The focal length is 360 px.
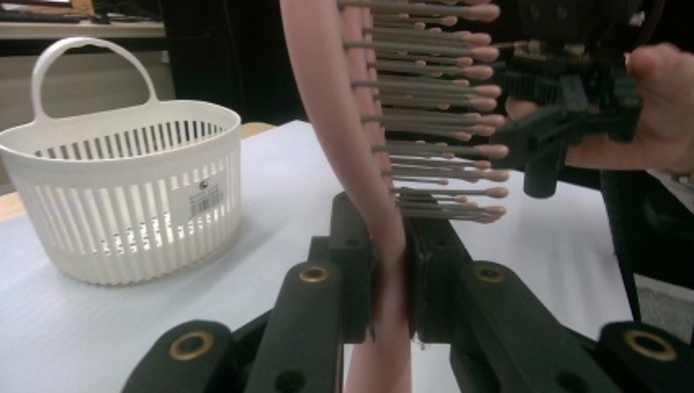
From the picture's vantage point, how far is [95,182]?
0.209 meters

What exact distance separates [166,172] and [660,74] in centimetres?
30.5

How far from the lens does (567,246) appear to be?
1.173 feet

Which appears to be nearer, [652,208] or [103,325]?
[103,325]

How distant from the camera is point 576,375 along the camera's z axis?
0.048m

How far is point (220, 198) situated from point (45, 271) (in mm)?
135

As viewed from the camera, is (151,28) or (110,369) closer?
(110,369)

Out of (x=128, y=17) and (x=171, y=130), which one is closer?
(x=171, y=130)

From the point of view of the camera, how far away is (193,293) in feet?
0.832

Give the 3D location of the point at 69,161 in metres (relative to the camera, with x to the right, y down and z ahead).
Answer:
(-0.158, -0.020, 0.201)

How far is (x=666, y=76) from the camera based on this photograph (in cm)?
20.6

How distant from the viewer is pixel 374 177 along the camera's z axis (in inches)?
2.93

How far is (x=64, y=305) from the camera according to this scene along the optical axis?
0.234 meters

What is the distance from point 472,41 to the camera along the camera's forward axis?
7.4 centimetres

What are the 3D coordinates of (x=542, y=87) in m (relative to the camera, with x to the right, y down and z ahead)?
(0.118, -0.066, 0.214)

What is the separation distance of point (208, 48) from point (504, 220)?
126.8 centimetres

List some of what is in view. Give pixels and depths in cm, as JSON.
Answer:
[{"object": "brush", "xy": [360, 148], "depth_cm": 7.1}]

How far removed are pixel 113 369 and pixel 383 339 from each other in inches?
7.51
